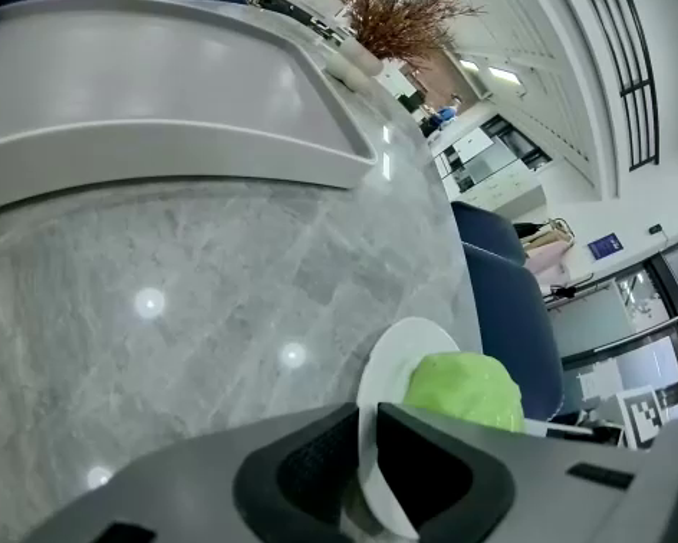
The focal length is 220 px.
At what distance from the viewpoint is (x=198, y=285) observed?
0.279 feet

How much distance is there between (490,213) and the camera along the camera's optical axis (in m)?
0.680

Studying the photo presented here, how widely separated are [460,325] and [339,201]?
7.40 inches

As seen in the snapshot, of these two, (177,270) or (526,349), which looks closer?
(177,270)

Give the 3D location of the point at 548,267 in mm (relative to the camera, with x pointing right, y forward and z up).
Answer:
(2785, 2183, 140)

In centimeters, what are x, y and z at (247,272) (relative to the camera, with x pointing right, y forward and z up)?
(-4.3, 10.2, 0.0)

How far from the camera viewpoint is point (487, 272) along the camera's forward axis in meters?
0.355

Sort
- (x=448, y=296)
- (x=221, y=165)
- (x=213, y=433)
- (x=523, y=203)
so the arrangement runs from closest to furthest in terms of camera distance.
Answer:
(x=213, y=433) < (x=221, y=165) < (x=448, y=296) < (x=523, y=203)

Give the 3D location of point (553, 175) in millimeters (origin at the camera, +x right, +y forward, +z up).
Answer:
(3746, 2736, 1890)

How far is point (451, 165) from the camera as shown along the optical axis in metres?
4.802

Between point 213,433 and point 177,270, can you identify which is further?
point 177,270

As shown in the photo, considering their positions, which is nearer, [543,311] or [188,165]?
[188,165]

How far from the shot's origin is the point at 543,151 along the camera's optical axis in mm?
3214

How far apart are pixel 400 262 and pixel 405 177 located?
0.184 meters

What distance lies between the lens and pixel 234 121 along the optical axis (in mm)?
123

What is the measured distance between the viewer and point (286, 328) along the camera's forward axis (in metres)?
0.101

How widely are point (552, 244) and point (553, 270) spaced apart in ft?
1.369

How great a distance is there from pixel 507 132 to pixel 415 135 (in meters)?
6.034

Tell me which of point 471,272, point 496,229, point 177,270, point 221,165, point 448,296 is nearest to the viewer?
point 177,270

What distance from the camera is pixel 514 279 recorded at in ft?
1.058

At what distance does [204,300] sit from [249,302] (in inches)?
0.75

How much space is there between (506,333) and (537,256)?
9.587 ft

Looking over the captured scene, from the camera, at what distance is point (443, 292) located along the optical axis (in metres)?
0.226
